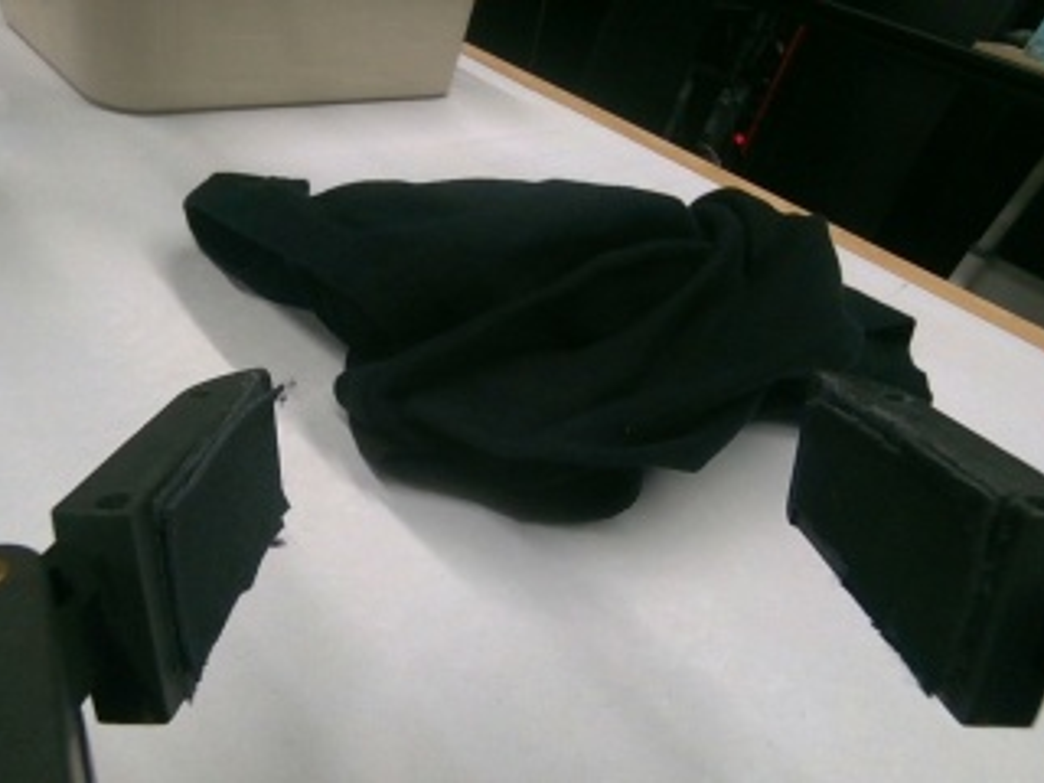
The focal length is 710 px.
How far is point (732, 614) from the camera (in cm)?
19.3
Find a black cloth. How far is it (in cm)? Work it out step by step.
Location: (579, 321)
Edge pixels: (550, 517), (558, 184)
Size in pixels = sqrt((558 - 550)^2 + (517 - 184)^2) = 333 px
True size: about 11.1 cm
Distance = focal length * true size / size in pixels = 710 * 11.1 / 333 = 23.7 cm
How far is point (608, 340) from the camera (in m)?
0.217
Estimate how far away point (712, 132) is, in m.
1.803
